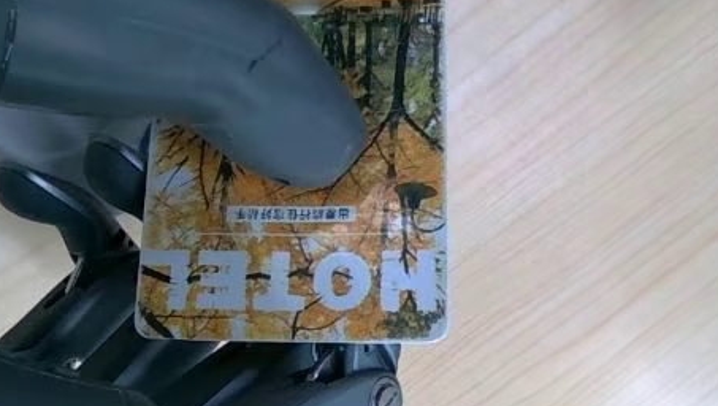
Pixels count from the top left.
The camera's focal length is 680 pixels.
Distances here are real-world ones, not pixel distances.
Query: how far between point (557, 176) and point (533, 378)
Result: ~0.077 meters.
Query: Work out how far point (496, 57) is from the camera's viewpoint.
Result: ~0.213 meters.
Query: Is point (557, 176) less than 0.1 meters out from the lens? True or false?
Result: False.
Query: At what distance from the camera does point (534, 316) appear?
Result: ~0.245 meters.
Query: Determine the distance from point (496, 57) to point (534, 316).
Result: ~0.094 meters.
Query: Say whether point (533, 378) is located less than 0.1 meters from the camera that shot this. True or false?
Result: False.
